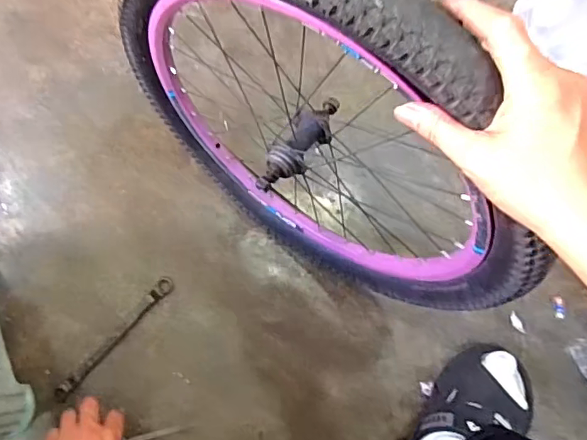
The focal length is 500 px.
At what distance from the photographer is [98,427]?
1.919 ft

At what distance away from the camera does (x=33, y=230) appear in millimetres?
730

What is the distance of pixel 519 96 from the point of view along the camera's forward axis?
31.7 cm

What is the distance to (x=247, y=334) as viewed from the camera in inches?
29.76

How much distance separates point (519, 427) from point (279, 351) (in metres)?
0.313

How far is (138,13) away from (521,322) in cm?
68.1

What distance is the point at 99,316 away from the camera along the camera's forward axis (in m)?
0.717

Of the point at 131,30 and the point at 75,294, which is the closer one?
the point at 131,30

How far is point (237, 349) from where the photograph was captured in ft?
2.453

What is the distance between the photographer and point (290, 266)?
784 mm

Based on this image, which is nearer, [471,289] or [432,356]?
[471,289]

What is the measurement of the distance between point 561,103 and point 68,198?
0.671m

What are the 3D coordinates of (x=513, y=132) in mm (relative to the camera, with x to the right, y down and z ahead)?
(128, -54, 322)

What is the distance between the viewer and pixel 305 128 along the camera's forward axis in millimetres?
554

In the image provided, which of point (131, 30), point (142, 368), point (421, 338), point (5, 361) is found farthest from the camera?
point (421, 338)

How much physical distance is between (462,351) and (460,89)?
53.6 cm

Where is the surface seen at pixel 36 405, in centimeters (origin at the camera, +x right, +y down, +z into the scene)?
(-35.6, 25.6, 68.1)

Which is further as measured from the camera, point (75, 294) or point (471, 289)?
point (75, 294)

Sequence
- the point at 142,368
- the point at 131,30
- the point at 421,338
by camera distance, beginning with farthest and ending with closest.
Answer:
the point at 421,338
the point at 142,368
the point at 131,30

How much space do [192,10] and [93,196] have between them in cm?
37.4

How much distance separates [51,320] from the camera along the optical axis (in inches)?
27.93

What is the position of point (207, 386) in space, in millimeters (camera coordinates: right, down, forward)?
(-125, 230, 726)

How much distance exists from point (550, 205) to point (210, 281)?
52.7 cm
